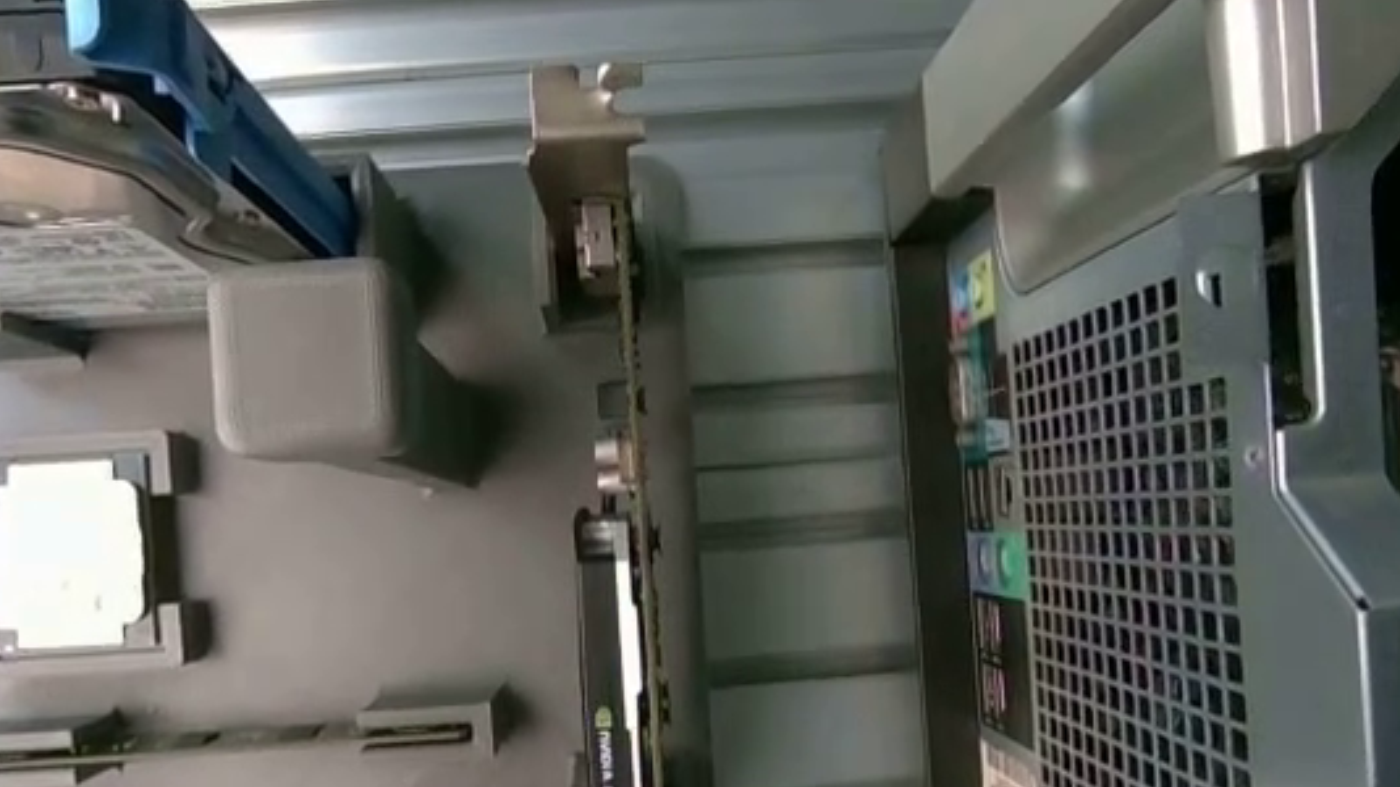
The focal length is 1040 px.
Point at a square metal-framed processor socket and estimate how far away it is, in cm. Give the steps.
Pixel: (79, 575)
Endpoints: (84, 436), (94, 667)
Apparent size = sqrt((94 - 84)**2 + (667 - 436)**2) = 231 px
Real size ~ 6.4 cm
Distance from the camera = focal length * real size / apparent size = 1040 * 6.4 / 231 = 28.8 cm
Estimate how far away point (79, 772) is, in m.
0.275
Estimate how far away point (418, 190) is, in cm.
29.4
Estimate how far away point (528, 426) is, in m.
0.296
